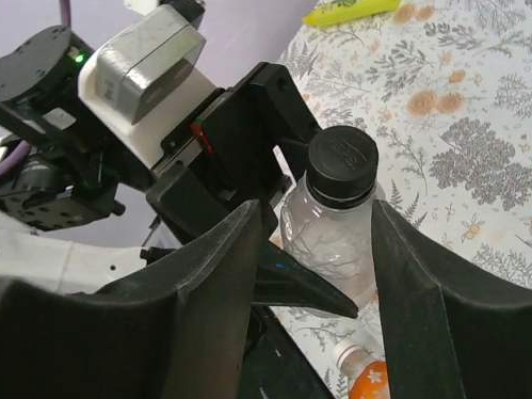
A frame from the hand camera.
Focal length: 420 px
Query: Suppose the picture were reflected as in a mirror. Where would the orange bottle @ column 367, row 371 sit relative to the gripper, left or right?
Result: left
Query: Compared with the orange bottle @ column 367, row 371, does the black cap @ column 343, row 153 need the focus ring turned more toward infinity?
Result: no
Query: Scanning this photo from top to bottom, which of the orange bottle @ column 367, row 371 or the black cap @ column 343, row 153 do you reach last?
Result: the orange bottle
